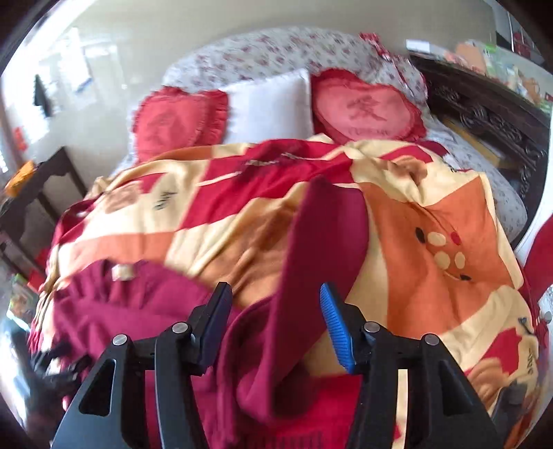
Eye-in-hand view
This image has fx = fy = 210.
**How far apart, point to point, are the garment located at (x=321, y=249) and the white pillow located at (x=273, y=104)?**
22.2 inches

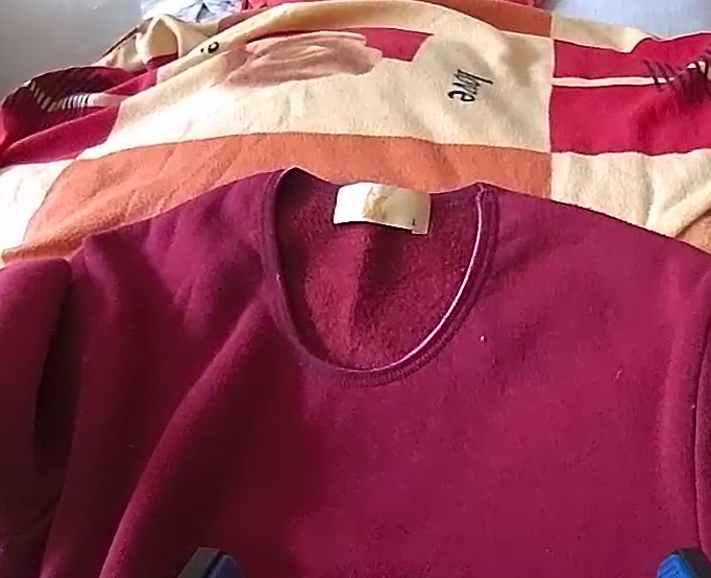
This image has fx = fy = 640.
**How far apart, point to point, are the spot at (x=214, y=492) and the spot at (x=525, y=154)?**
9.1 inches

